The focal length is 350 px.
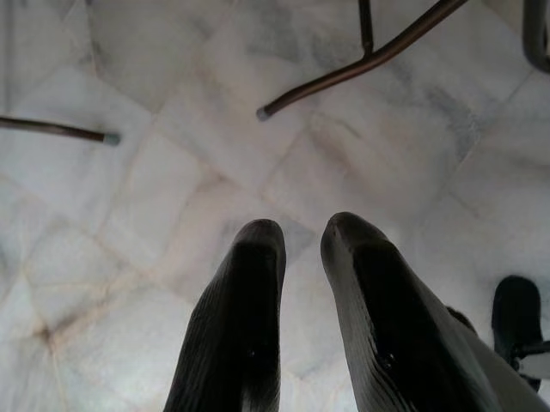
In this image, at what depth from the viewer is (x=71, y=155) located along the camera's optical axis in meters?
0.80

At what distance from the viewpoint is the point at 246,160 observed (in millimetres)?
710

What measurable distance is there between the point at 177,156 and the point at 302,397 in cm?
54.2

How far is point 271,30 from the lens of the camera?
0.75m

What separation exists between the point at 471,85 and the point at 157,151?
649 mm

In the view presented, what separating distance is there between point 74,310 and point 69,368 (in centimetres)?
12.2

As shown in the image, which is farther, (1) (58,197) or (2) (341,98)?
(1) (58,197)

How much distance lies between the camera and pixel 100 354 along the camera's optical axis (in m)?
0.73

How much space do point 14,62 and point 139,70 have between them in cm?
32.9

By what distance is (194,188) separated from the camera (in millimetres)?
723

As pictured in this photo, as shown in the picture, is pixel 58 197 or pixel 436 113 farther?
pixel 58 197

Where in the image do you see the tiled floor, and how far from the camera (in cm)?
[154, 171], 74.6 cm

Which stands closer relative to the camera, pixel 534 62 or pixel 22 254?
pixel 534 62

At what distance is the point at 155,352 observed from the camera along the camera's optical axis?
708 mm

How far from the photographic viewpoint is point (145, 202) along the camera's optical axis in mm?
740

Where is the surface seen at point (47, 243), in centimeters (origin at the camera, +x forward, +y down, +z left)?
(77.4, 8.2, 51.9)

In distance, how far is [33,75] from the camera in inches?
33.09

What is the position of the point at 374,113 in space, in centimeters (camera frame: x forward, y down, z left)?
(68.2, -18.3, -18.6)
